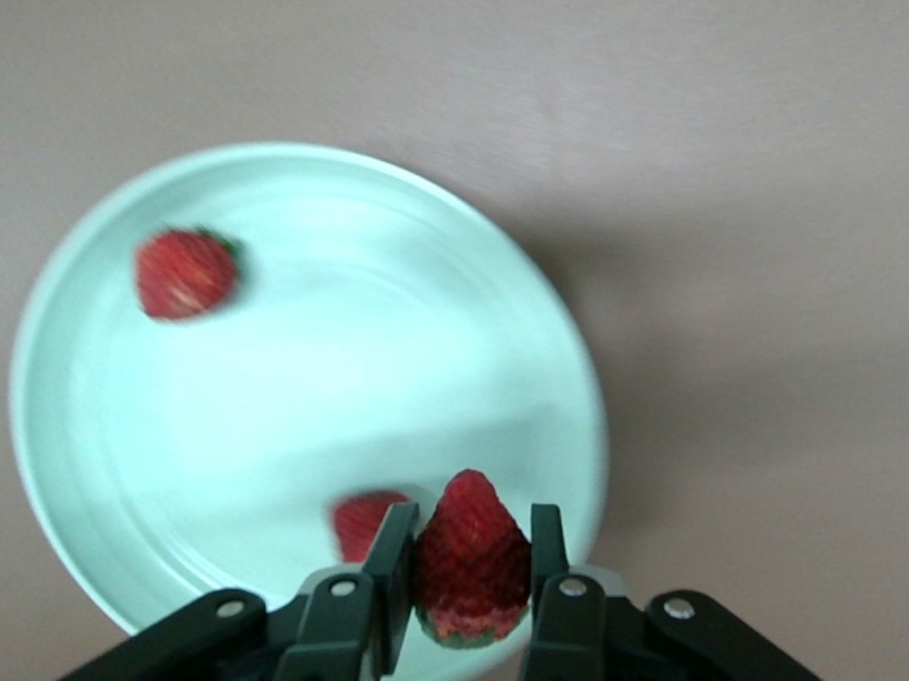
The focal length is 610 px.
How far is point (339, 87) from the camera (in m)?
0.20
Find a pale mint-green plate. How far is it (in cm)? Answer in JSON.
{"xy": [396, 348], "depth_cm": 21.1}
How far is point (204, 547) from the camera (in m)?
0.23
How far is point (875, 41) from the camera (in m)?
0.19
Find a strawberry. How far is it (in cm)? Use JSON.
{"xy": [471, 550], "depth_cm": 13.6}
